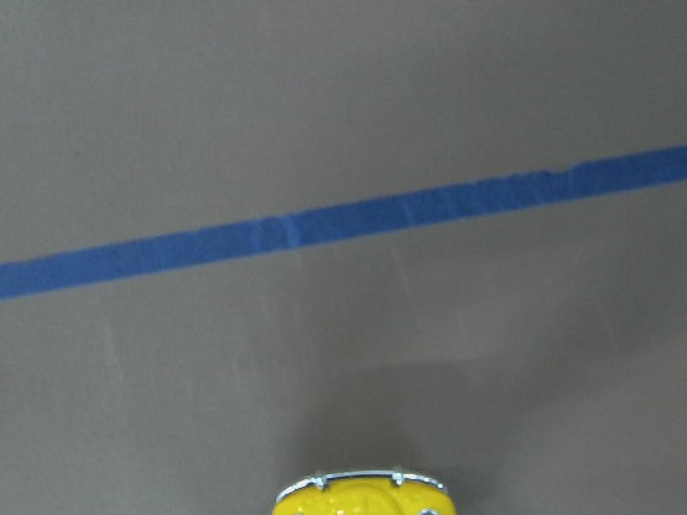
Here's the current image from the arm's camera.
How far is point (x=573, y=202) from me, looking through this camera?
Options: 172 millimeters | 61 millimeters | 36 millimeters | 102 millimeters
172 millimeters
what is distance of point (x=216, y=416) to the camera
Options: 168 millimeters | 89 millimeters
168 millimeters
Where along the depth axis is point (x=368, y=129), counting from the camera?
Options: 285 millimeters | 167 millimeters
167 millimeters
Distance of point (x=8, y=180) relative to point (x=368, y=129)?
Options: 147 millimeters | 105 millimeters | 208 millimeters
105 millimeters
